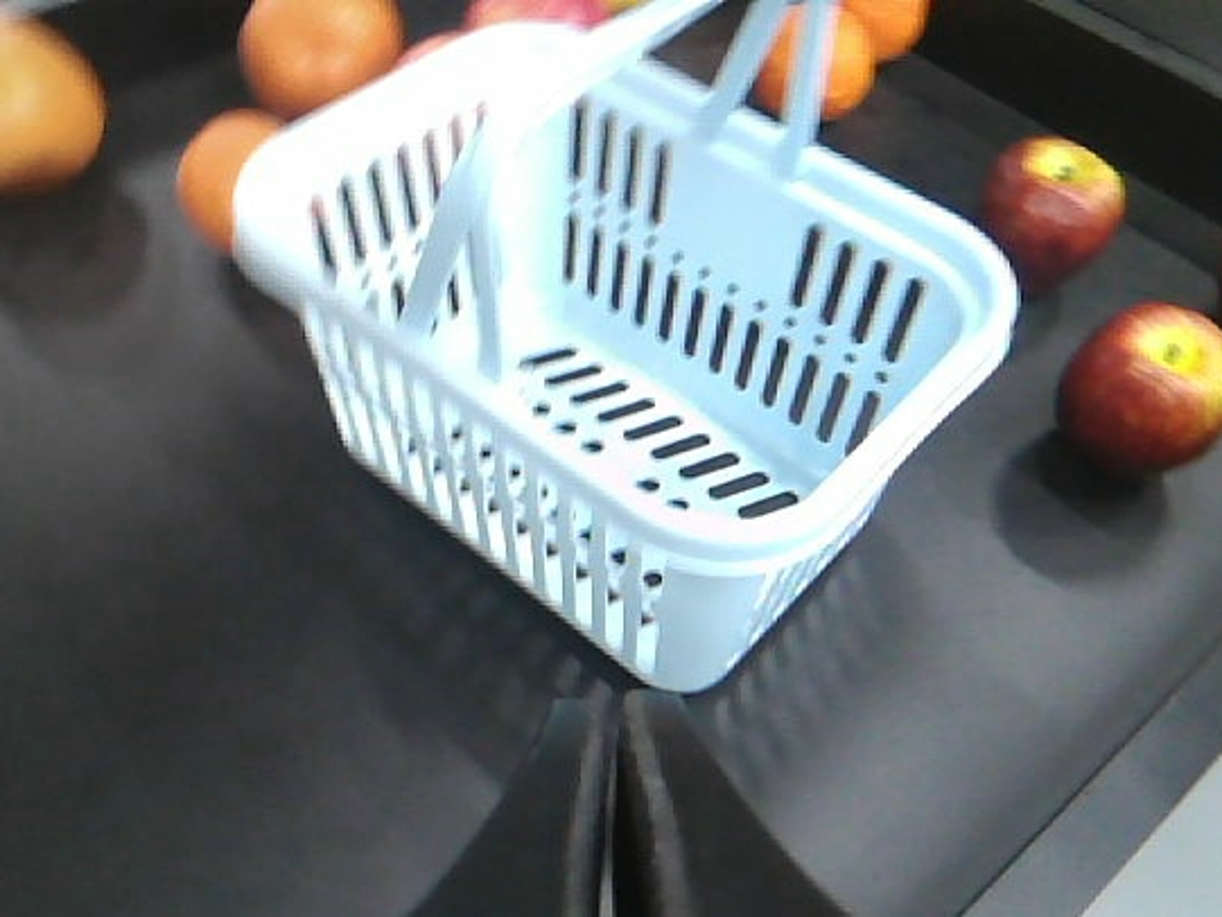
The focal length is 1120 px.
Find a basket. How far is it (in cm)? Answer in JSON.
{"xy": [629, 328], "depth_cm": 60.0}
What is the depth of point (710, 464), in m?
0.57
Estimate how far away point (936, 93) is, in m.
0.79
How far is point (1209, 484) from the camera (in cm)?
58.6
